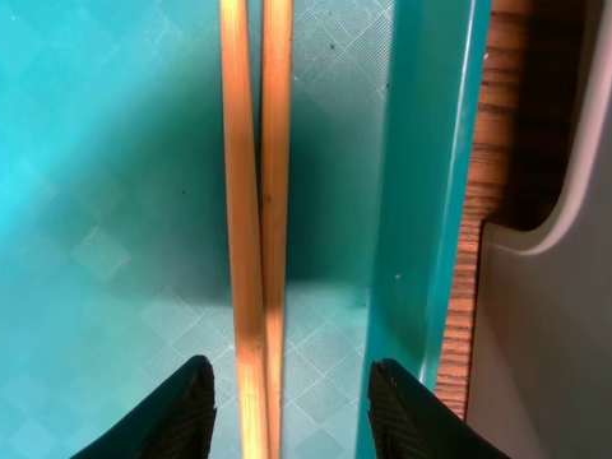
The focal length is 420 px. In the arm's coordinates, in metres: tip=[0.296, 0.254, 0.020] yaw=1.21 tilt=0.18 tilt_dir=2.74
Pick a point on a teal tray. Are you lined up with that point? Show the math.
Teal tray: pixel (58, 263)
Going straight down, the gripper lands at: (290, 335)
Error right in the image ≈ -0.064 m
Error up in the image ≈ 0.019 m
Image right, in the arm's axes = (cos(yaw), sin(yaw)) = (cos(1.21), sin(1.21)) = (0.353, 0.936)
Image up, in the arm's axes = (-sin(yaw), cos(yaw)) = (-0.936, 0.353)
Move = error right × image right + error up × image up = -0.064 × (0.353, 0.936) + 0.019 × (-0.936, 0.353) = (-0.040, -0.053) m
Target = tip + move = (0.296, 0.254) + (-0.040, -0.053) = (0.256, 0.201) m
Distance to move = √((-0.040)² + (-0.053)²) = 0.066 m
Lined up (within 0.02 m)? 0.066 ≥ 0.02, so no
